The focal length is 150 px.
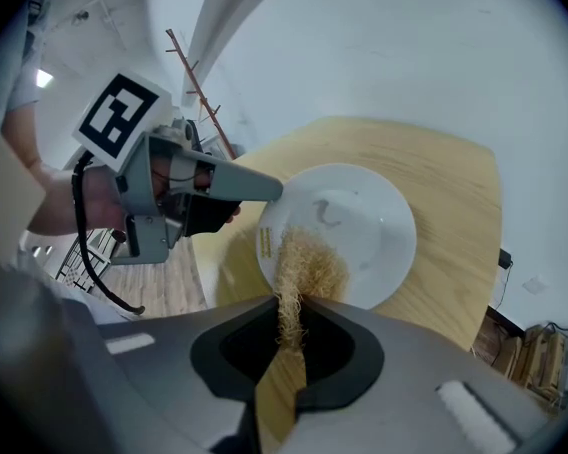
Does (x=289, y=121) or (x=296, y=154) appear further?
(x=289, y=121)

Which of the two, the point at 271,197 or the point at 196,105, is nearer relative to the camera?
the point at 271,197

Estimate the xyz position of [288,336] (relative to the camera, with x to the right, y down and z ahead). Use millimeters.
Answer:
(2, 73, 89)

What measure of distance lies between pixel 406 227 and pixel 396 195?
0.035 metres

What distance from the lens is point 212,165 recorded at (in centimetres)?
10.5

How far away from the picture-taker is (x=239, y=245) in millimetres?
191

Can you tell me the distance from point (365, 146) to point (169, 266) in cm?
185.3

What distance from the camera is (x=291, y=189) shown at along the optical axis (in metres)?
0.160

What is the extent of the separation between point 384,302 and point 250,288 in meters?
0.129

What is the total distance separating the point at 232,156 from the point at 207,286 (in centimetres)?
127.8

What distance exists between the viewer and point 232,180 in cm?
11.7

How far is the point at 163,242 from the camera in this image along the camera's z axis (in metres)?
0.117

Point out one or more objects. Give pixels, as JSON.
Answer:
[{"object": "plate", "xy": [360, 224]}, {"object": "scrubber", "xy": [306, 262]}]

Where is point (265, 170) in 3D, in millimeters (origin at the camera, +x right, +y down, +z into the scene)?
(-42, -125, 320)

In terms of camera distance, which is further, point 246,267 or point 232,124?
point 232,124

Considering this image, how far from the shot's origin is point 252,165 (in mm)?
363

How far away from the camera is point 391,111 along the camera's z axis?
30.6 centimetres

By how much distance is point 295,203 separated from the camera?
0.160 metres
